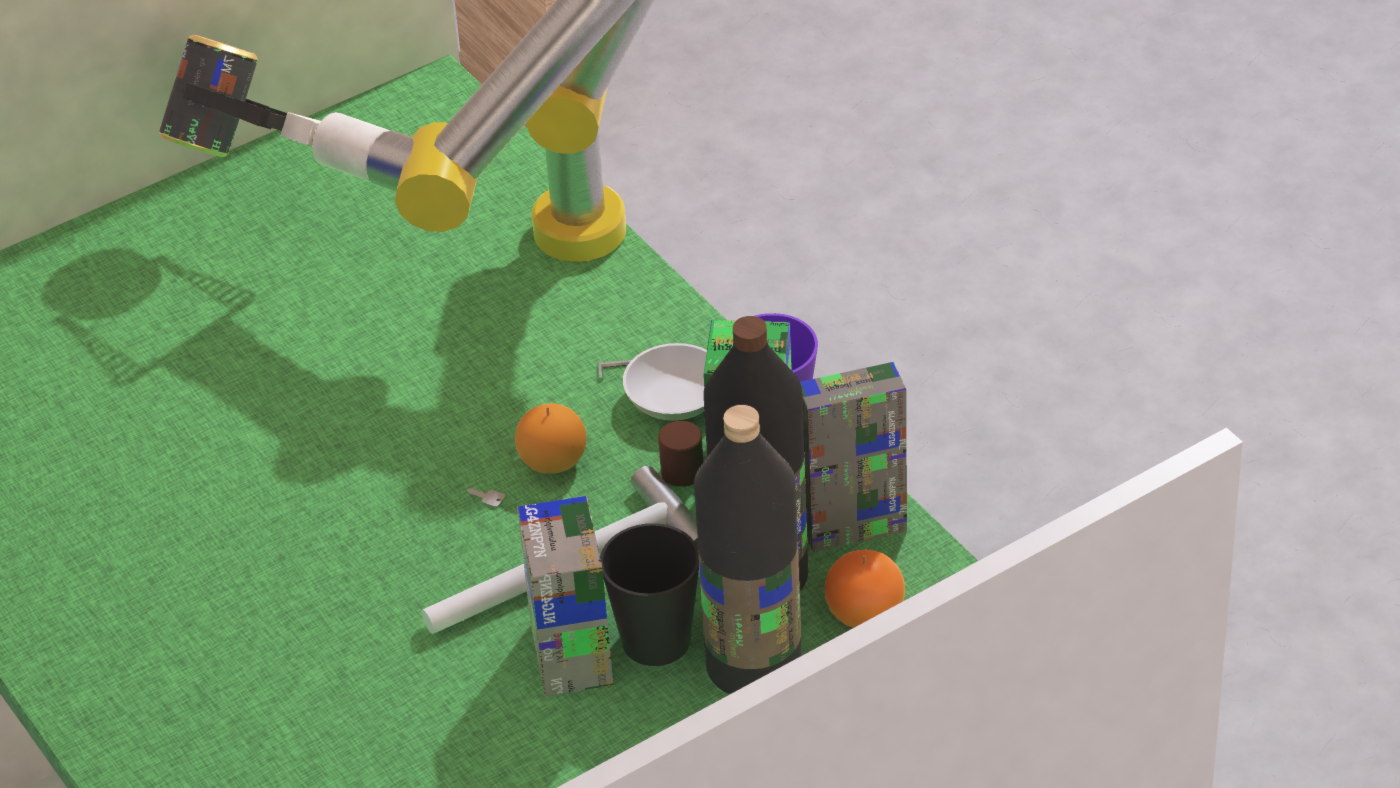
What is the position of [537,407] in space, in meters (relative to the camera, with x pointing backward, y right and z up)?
(-3.322, -0.157, -0.013)

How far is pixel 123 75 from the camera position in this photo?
358.2 cm

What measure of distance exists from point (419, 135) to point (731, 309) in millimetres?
1344

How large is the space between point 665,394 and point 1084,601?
0.756m

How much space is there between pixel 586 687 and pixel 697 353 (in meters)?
0.432

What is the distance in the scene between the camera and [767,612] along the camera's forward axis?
3.043 m

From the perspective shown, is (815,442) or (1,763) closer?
(815,442)

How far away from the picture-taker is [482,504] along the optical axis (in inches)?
130.46

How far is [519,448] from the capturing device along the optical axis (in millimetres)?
3314

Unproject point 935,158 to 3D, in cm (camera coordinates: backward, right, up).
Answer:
(-488.3, 33.3, 33.3)

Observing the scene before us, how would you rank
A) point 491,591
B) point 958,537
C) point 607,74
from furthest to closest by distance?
point 958,537 → point 607,74 → point 491,591

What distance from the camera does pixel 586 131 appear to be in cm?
344.8

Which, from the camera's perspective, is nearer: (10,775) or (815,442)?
(815,442)

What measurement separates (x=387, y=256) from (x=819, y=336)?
114.8cm

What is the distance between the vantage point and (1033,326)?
15.151 ft

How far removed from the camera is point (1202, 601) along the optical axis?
2.858 meters

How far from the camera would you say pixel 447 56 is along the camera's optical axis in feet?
12.555

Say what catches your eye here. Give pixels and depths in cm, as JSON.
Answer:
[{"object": "bowl", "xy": [667, 381], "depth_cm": 342.1}, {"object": "bottle", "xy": [747, 555], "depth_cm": 298.9}]
